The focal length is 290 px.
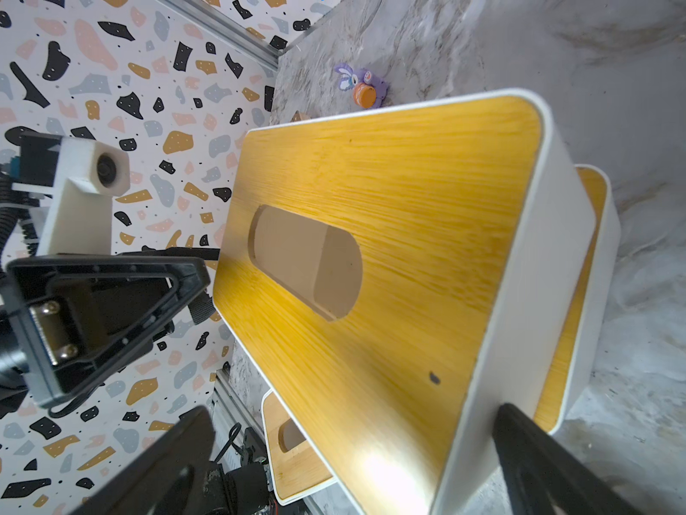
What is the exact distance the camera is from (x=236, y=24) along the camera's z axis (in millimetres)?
632

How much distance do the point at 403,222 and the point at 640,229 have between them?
0.660 feet

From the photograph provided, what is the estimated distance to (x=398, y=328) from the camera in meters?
0.089

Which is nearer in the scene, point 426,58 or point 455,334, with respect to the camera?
point 455,334

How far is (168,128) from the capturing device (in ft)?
2.000

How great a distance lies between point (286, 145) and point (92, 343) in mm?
133

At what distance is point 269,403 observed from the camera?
0.406m

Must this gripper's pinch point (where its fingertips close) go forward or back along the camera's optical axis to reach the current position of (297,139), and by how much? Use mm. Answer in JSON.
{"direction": "forward", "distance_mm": 58}

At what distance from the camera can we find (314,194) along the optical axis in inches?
5.36

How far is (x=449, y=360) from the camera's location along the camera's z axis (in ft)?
0.250

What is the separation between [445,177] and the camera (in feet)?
0.266

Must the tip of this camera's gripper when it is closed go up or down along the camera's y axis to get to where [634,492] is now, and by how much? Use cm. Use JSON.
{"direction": "down", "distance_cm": 8.6}

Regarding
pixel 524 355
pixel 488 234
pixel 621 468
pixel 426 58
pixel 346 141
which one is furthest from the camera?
pixel 426 58

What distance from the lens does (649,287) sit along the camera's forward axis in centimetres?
17.7

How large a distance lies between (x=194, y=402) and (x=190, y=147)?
0.553 meters

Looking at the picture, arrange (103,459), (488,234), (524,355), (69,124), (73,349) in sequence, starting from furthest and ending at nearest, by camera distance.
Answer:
(103,459) → (69,124) → (73,349) → (524,355) → (488,234)

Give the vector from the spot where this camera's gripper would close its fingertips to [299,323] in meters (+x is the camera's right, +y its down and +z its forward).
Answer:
(-0.024, -0.022, 0.036)

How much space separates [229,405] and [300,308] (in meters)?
0.630

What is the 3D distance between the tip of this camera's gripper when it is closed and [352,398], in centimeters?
0.7

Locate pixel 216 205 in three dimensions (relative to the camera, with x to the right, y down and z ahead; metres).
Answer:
(-0.295, -0.112, 0.685)

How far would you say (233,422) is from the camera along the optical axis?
612 millimetres

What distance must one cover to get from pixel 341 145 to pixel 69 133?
2.130ft

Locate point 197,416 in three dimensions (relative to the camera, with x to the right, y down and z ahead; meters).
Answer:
(-0.044, 0.045, 0.090)

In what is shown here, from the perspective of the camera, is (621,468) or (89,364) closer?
(89,364)

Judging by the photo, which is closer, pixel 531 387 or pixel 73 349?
pixel 531 387

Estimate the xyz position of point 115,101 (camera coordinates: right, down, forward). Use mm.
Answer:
(-425, -272, 556)

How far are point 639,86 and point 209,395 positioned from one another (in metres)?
0.873
